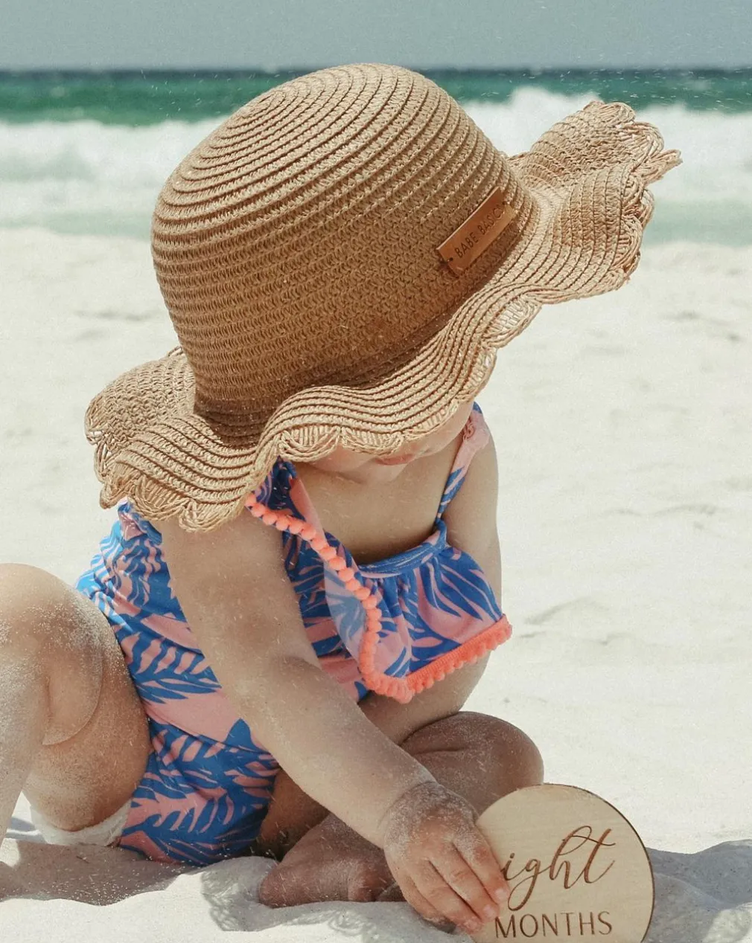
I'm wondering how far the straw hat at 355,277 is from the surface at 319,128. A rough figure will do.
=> 7 cm.
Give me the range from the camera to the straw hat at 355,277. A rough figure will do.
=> 87 cm.
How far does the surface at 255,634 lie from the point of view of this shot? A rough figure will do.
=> 90 cm.
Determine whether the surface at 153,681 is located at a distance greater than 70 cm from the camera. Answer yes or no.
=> Yes.
